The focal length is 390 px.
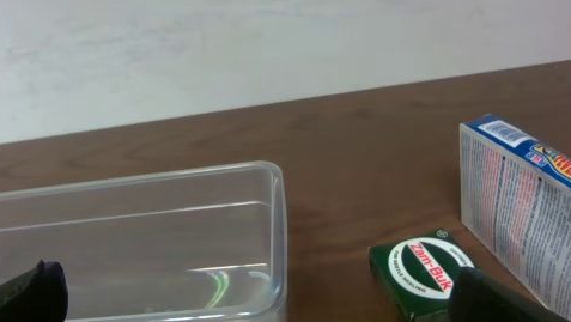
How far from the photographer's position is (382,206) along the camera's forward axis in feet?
1.230

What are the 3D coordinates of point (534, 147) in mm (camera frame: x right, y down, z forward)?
(150, -8, 245)

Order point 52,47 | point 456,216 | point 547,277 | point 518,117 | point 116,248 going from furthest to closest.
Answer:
point 52,47
point 518,117
point 456,216
point 116,248
point 547,277

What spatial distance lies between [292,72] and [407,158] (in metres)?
0.234

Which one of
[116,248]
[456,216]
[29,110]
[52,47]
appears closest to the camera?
[116,248]

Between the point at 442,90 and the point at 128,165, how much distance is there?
45.2cm

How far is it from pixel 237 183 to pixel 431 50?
1.387 feet

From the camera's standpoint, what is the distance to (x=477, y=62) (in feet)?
1.946

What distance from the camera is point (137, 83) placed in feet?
1.920

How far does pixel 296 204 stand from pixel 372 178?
0.282ft

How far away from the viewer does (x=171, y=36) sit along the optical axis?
0.550 m

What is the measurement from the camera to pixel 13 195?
292 mm

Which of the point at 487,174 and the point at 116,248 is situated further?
the point at 116,248

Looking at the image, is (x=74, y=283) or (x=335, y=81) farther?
(x=335, y=81)

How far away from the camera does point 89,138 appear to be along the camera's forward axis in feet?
1.979

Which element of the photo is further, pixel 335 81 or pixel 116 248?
pixel 335 81

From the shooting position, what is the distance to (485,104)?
51.6 centimetres

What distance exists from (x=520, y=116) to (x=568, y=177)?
11.46 inches

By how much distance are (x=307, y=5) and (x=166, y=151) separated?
0.921 feet

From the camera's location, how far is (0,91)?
583 millimetres

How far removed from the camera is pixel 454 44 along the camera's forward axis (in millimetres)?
577

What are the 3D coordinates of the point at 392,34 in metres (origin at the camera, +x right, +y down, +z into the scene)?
(0.152, -0.182, 0.564)

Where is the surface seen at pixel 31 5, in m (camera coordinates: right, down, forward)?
(-0.361, -0.221, 0.519)
